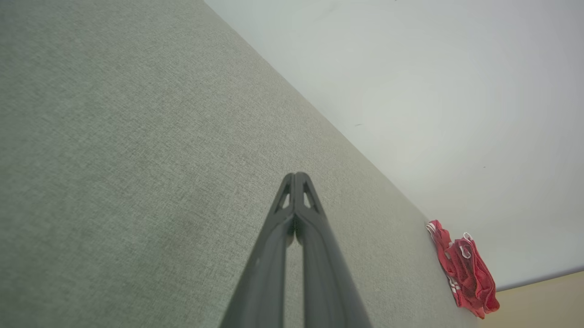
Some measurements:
Compared with the point at (314,59), is the point at (260,118) closer to the camera? Answer in JSON. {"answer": true}
Guess how far the point at (337,202) is from the lens. (in inches) Answer in JSON. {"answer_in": 11.5}
How far off is the point at (100,234) from whoever took this picture? (in inches) Answer in JSON. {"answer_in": 4.7}
Any idea how far the point at (314,59) is from the point at (260,118)? (in inches) Answer in JSON. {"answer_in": 14.3}
